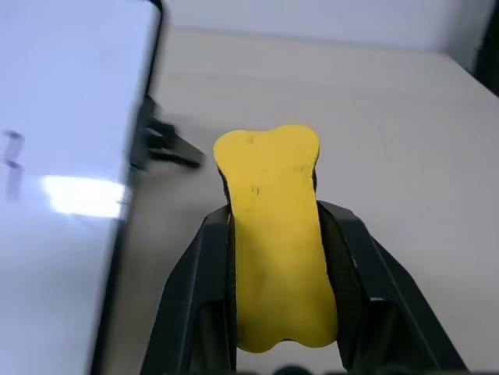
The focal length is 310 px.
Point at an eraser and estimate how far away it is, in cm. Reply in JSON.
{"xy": [277, 233], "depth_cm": 8.5}
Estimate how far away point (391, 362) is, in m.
0.062
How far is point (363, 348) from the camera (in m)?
0.066
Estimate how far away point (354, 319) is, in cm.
6.6
